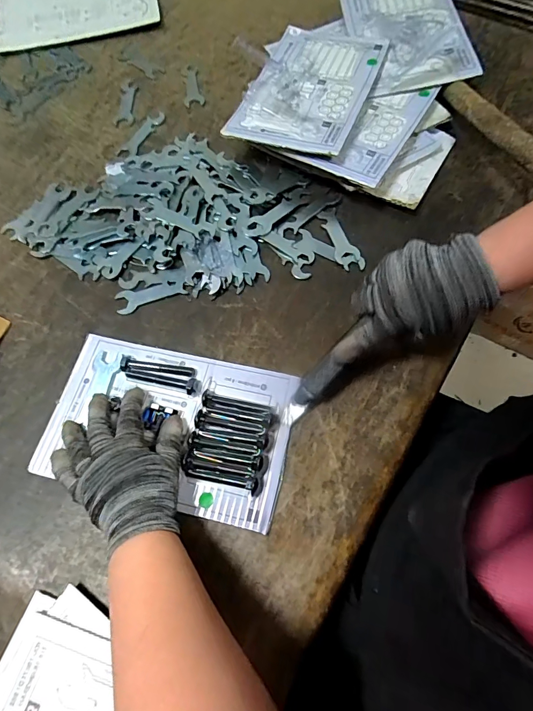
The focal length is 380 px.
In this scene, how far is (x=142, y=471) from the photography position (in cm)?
31.0

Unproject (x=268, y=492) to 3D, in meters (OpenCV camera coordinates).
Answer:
(0.002, 0.126, 0.347)

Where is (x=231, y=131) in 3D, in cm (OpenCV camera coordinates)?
(-4.3, -27.2, 46.7)

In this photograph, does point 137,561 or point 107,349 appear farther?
point 107,349

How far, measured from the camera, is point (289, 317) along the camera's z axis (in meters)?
0.421

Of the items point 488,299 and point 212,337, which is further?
point 212,337

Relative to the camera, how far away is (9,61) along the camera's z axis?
0.625 metres

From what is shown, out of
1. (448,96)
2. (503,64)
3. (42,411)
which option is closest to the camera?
(42,411)

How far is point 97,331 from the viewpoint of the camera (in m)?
0.428

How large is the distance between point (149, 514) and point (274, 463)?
118 mm

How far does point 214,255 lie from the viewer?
441mm

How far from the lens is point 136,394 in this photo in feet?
1.234

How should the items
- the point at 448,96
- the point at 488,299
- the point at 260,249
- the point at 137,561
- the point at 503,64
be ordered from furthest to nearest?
1. the point at 503,64
2. the point at 448,96
3. the point at 260,249
4. the point at 488,299
5. the point at 137,561

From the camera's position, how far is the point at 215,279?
435 millimetres

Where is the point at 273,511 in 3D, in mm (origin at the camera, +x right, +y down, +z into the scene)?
(7, 141, 342)

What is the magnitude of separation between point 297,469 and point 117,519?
15.9 cm

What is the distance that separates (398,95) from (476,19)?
0.268m

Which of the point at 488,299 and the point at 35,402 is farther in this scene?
the point at 35,402

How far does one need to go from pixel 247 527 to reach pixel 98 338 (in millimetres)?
253

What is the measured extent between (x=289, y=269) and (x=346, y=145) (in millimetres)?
169

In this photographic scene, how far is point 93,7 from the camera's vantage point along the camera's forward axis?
2.160ft

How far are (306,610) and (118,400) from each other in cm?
26.0

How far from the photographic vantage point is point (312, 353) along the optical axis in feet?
1.300
